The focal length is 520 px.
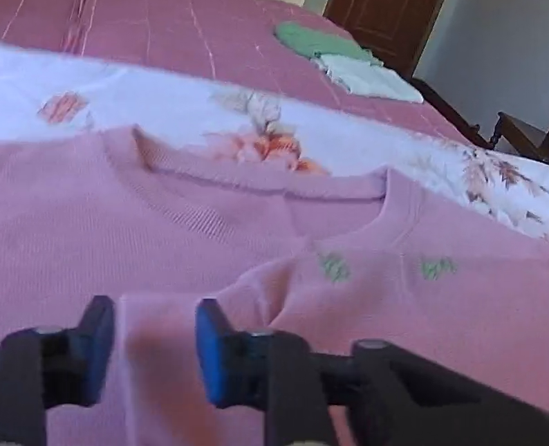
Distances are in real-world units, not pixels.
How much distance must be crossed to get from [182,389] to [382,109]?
3.667ft

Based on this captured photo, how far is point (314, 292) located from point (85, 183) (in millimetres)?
116

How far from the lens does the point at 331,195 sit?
30.4cm

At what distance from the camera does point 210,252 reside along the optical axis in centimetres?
22.6

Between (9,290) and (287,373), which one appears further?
(9,290)

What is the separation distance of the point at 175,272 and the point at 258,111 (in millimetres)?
181

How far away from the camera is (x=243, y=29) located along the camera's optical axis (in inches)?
54.77

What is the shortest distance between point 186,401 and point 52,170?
0.430ft

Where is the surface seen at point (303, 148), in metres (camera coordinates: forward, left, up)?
(0.339, -0.020, 0.049)

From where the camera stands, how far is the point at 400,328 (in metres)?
0.232

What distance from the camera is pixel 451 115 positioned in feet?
10.403

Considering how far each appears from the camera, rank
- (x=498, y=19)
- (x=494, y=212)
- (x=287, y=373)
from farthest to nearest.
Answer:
(x=498, y=19)
(x=494, y=212)
(x=287, y=373)

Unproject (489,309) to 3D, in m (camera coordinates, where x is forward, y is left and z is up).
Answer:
(0.270, -0.123, -0.049)

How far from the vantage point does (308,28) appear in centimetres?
153.2

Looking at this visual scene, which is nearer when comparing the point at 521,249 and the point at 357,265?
the point at 357,265

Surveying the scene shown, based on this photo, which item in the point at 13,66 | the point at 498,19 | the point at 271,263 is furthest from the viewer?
the point at 498,19

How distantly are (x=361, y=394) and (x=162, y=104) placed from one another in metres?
0.269

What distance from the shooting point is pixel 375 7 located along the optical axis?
9.913ft

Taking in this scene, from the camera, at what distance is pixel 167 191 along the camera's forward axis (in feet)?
0.813

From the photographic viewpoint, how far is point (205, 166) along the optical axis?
0.912ft

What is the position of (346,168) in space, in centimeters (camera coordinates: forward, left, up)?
(34.0, -4.9, 3.5)

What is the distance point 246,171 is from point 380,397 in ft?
0.722

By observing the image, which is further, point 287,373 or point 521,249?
point 521,249
